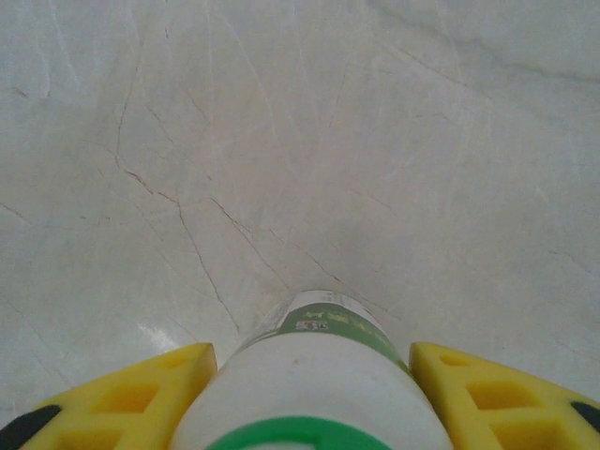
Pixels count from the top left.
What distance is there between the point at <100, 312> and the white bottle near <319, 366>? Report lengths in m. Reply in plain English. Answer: Between the point at <100, 312> and the white bottle near <319, 366>, the distance is 0.13 m.
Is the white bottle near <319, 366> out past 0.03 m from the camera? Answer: yep
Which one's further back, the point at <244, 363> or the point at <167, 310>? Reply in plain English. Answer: Of the pair the point at <244, 363> and the point at <167, 310>, the one farther out is the point at <167, 310>.
